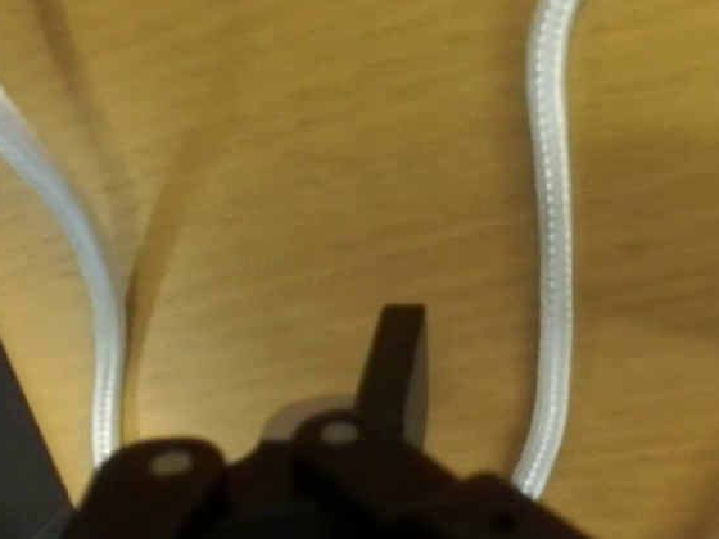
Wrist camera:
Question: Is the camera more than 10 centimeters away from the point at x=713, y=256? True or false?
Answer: true

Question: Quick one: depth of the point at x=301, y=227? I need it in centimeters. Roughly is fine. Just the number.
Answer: 19

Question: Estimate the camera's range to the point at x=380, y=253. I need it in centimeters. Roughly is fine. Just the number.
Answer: 19

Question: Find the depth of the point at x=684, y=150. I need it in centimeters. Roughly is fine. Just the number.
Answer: 15

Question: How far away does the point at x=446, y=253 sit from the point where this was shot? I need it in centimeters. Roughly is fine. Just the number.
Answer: 18

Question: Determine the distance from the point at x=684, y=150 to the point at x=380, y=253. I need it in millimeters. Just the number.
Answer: 63

